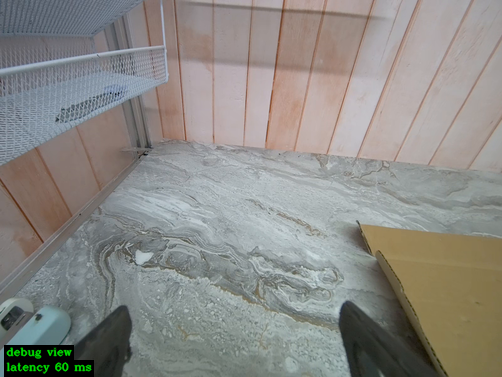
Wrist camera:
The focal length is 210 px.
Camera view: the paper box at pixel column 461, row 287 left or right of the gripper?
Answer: right
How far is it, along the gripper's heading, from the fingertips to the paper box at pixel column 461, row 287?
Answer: 99mm
